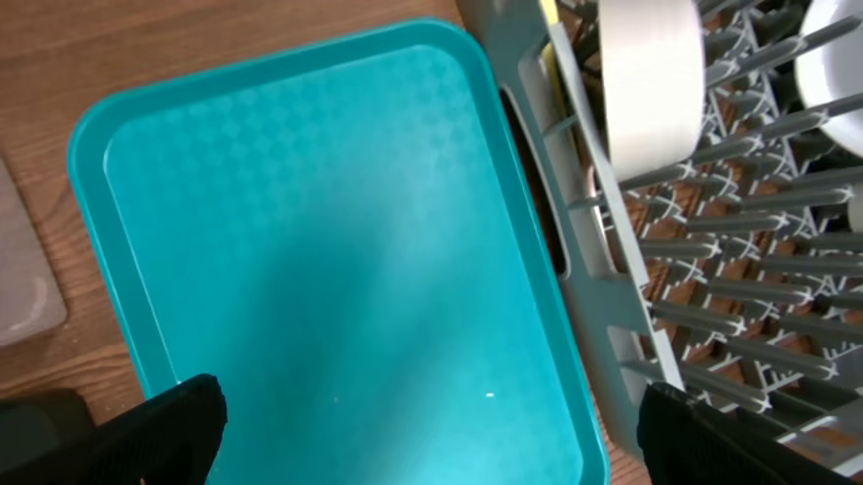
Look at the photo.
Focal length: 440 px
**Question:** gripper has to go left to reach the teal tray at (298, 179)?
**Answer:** Yes.

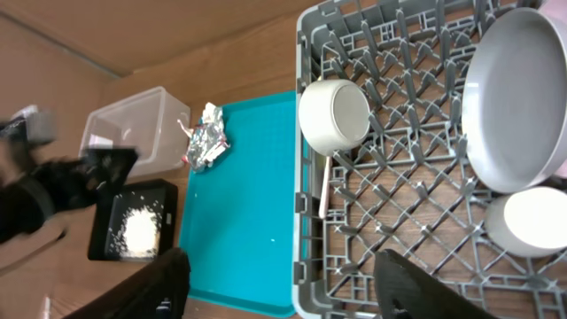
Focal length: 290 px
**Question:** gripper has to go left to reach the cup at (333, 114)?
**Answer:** No.

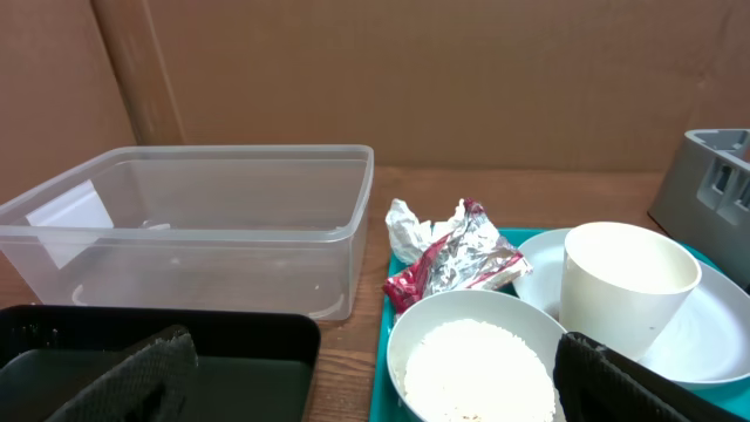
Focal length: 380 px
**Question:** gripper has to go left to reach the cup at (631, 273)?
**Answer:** No.

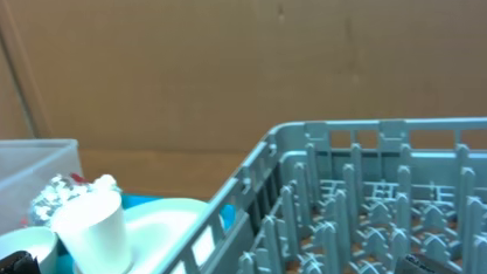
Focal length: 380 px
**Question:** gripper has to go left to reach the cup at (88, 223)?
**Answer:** Yes.

